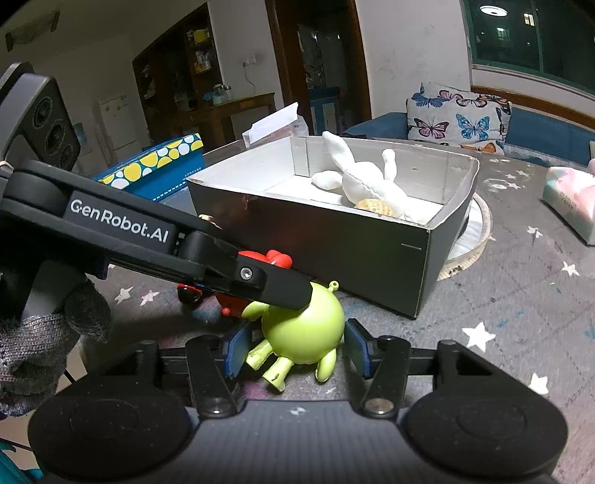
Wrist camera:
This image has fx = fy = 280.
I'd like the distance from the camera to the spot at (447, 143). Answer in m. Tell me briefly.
1.29 meters.
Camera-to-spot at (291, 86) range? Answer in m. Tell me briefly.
2.26 meters from the camera.
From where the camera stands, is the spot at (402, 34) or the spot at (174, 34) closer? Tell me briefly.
The spot at (402, 34), I think.
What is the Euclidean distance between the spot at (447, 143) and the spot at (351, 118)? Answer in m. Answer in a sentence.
It's about 2.54 meters.
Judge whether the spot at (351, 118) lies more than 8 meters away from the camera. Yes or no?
no
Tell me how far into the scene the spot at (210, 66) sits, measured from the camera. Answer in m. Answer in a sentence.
It's 2.64 meters away.
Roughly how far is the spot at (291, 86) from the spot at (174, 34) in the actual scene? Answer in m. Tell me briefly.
Straight line: 2.17 meters.
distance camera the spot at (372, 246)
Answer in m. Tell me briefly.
Maybe 0.17 meters.
